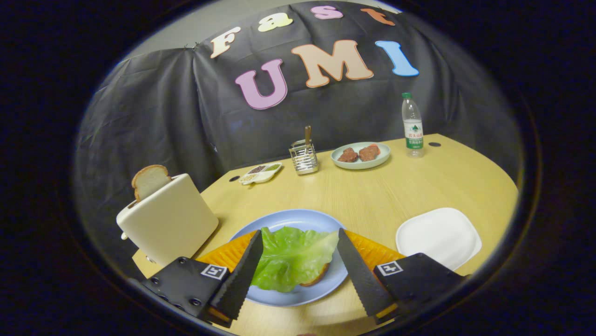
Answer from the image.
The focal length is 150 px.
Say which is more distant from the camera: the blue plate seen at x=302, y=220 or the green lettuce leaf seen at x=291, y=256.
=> blue plate
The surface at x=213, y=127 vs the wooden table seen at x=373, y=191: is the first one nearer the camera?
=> nope
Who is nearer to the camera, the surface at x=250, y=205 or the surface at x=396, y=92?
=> surface at x=250, y=205
